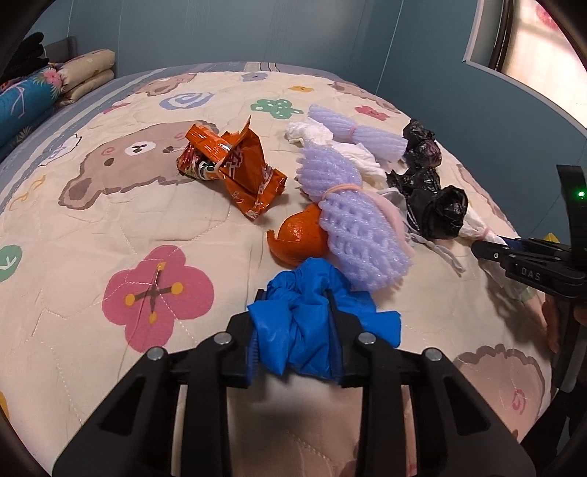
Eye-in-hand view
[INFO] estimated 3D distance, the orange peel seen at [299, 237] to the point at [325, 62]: 66 in.
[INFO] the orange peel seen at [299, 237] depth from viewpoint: 6 in.
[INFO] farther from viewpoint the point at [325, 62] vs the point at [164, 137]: The point at [325, 62].
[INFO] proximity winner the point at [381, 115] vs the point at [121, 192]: The point at [121, 192].
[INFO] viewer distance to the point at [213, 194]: 8 in.
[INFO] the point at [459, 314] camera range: 5 in.
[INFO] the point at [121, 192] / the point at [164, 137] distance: 5 in.
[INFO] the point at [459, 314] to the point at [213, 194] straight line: 9 in.
